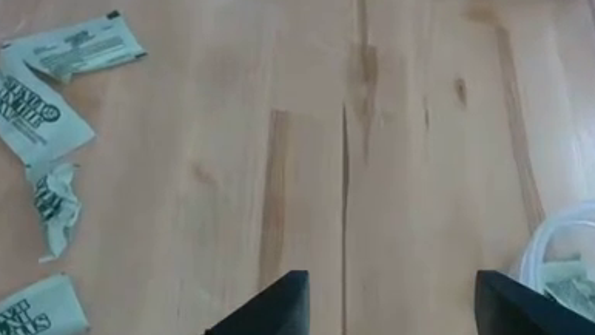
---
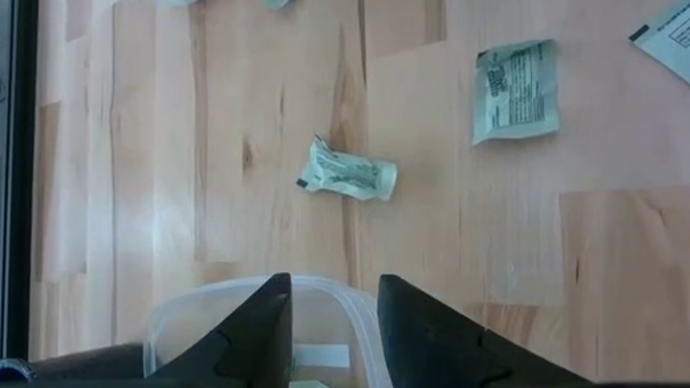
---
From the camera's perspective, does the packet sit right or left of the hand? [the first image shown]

left

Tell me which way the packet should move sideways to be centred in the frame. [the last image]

left

